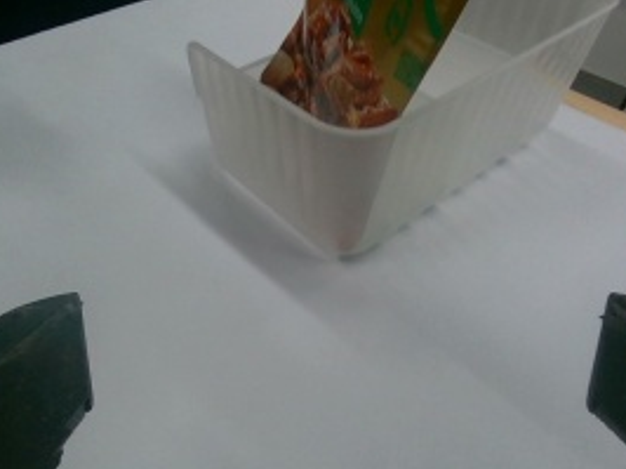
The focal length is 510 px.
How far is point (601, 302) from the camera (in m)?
0.267
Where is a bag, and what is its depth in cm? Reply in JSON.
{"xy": [358, 53], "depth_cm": 24.3}
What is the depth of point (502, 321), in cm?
26.0
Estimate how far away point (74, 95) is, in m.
0.400
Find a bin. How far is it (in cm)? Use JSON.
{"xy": [361, 175], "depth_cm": 22.8}
